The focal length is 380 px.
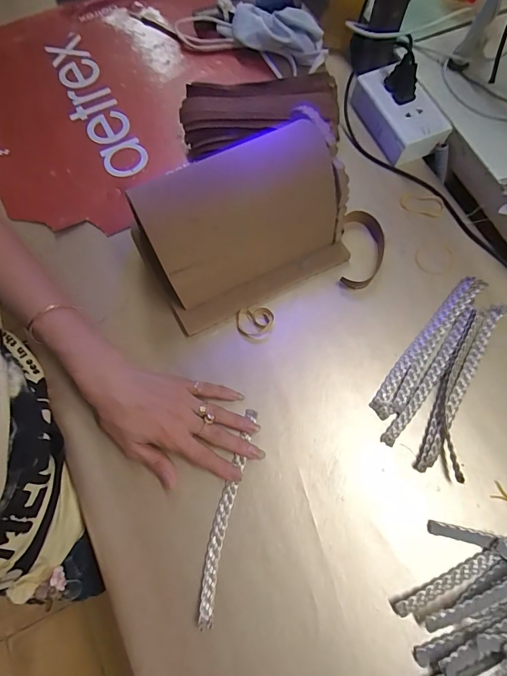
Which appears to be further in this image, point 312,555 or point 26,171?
point 26,171

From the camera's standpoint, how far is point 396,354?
40.4 cm

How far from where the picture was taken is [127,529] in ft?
1.178

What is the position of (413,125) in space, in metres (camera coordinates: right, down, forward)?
(0.196, -0.259, 0.466)

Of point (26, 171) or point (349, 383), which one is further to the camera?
point (26, 171)

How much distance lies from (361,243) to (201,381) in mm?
248

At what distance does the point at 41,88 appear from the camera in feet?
1.753

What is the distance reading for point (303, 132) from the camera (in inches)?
14.52

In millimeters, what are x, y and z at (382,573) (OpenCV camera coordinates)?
(117, 215, 335)

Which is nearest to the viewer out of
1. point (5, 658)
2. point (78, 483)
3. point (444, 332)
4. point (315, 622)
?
point (315, 622)

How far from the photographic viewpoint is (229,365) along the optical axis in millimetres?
400

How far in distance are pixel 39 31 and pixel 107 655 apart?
130.5cm

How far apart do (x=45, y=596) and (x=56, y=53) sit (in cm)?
69.3

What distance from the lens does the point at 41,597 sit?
369 mm

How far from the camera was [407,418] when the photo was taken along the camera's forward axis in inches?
14.95

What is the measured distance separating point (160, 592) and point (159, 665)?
53mm

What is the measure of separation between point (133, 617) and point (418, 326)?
40.0 centimetres

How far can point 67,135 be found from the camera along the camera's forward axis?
19.99 inches

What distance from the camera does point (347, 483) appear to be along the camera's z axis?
360 millimetres

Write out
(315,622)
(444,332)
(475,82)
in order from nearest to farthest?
(315,622)
(444,332)
(475,82)

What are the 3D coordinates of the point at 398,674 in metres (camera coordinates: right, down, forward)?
(0.123, 0.287, 0.309)

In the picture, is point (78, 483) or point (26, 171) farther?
point (26, 171)

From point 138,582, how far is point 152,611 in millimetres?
27
